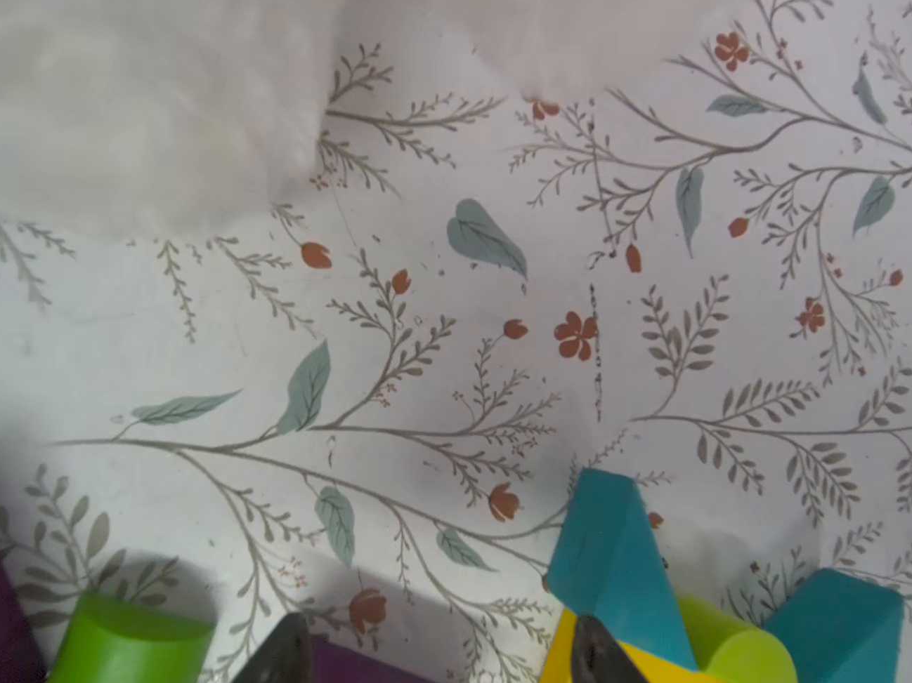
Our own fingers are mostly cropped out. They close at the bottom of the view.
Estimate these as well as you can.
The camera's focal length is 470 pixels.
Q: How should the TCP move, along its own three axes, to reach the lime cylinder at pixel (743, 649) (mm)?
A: 91 to the right, 46 down and 32 forward
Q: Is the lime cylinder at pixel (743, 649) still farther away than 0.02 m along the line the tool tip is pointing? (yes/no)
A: Yes.
